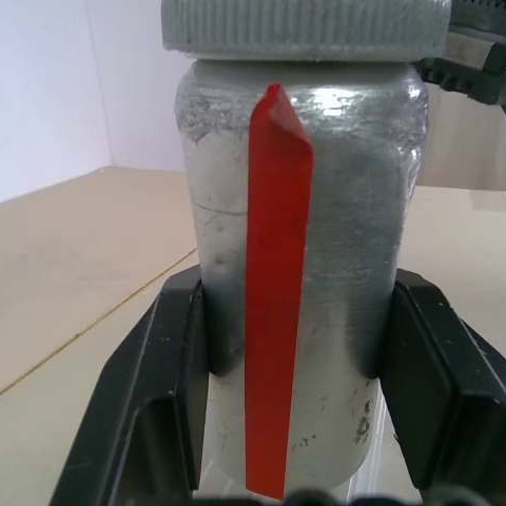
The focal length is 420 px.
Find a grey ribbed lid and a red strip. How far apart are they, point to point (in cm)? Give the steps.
Grey ribbed lid: at (387, 31), depth ≈ 5.8 cm
Red strip: at (281, 150), depth ≈ 6.2 cm
Offset across the image ≈ 2.1 cm
Depth offset = 6.2 - 5.8 = 0.4 cm
Straight-line distance = √(offset across the image² + depth offset²) = √(2.1² + 0.4²) = 2.1 cm
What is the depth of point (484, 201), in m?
0.56
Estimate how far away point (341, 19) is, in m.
0.06
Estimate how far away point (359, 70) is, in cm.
6.2
